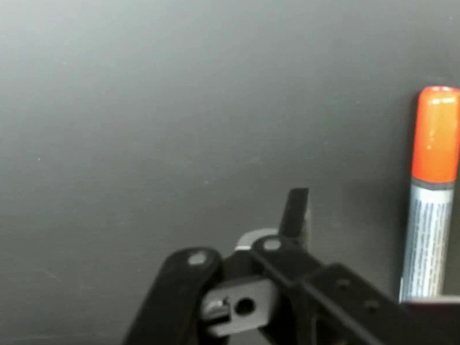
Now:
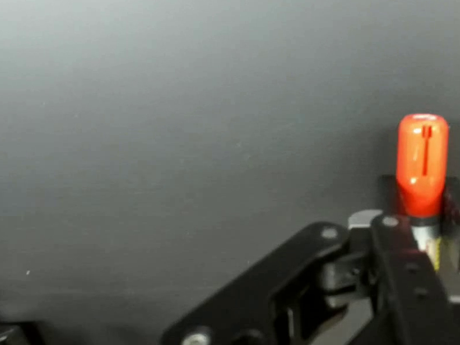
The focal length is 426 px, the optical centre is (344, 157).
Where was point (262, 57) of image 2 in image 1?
[223, 94]
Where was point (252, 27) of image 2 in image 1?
[211, 65]
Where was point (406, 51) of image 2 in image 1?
[367, 83]
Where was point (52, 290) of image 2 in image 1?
[22, 336]
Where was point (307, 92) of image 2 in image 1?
[271, 126]
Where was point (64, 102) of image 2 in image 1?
[25, 147]
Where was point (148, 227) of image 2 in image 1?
[118, 267]
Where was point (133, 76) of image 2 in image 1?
[94, 118]
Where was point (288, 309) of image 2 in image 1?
on the gripper
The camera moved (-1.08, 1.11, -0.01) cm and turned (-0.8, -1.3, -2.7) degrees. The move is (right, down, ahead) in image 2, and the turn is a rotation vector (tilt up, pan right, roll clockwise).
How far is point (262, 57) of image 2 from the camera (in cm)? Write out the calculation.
Same point in image 1: (223, 94)
Lens distortion: small
Without the rotation = (223, 94) rotated by (0.8, 1.3, 2.7) degrees = (236, 83)
Parallax in x = 236 − 262 = -26 px
Pixels from centre = 236 − 344 = -108 px
Depth = (focal length × move right − pixels from centre × move ahead) / parallax = (426 × (-1.08) − (-108) × (-0.01)) / (-26) = (-460.08 − 1.08) / (-26) = -461.16 / (-26) = 17.7 cm
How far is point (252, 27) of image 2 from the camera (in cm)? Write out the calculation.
Same point in image 1: (211, 65)
Lens distortion: small
Without the rotation = (211, 65) rotated by (0.8, 1.3, 2.7) degrees = (226, 53)
Parallax in x = 226 − 252 = -26 px
Pixels from centre = 226 − 344 = -118 px
Depth = (focal length × move right − pixels from centre × move ahead) / parallax = (426 × (-1.08) − (-118) × (-0.01)) / (-26) = (-460.08 − 1.18) / (-26) = -461.26 / (-26) = 17.7 cm
